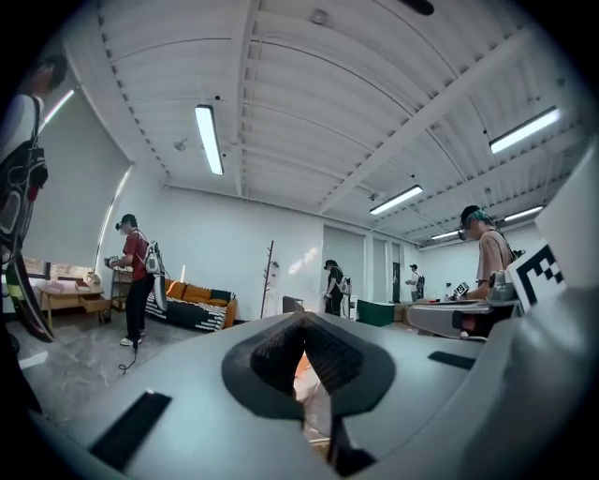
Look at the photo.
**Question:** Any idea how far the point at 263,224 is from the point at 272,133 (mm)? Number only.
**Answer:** 1934

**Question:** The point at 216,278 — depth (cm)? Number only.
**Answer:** 258.4

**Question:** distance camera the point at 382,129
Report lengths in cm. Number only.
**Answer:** 138.2

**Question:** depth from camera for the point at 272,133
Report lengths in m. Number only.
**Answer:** 1.666

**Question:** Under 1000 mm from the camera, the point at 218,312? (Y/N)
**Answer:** N

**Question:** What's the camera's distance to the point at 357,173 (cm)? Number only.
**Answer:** 215.0

